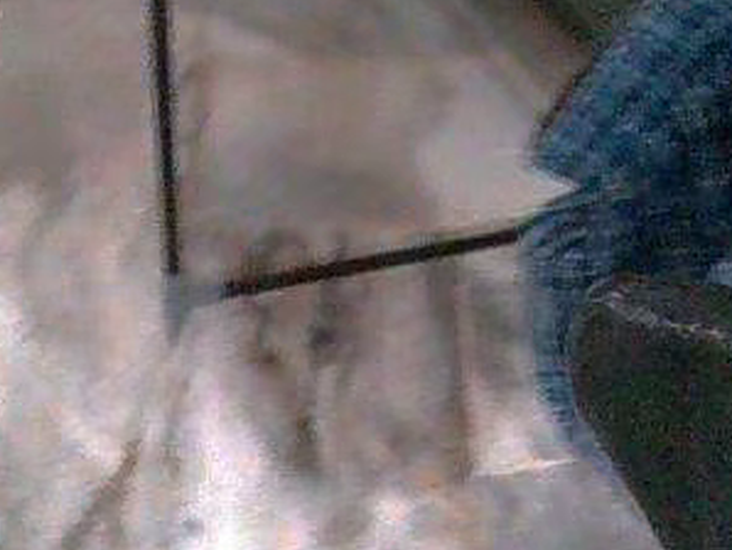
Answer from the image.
Prompt: What distance separates the surface at (676, 170) from the camera? Tell me briefly.
Response: Estimated at 44.6 cm.

Prompt: What distance separates the surface at (693, 507) from the camera? Tell me briefly.
Response: Estimated at 9.0 cm.

Prompt: What distance separates the surface at (155, 376) from the camera? Tell me briefly.
Response: Estimated at 92.1 cm.

Prompt: What distance separates the surface at (485, 426) from the camera? Tell me briefly.
Response: Estimated at 96.8 cm.

Prompt: What distance separates the surface at (99, 259) from the camera? Tell me briefly.
Response: Estimated at 99.7 cm.

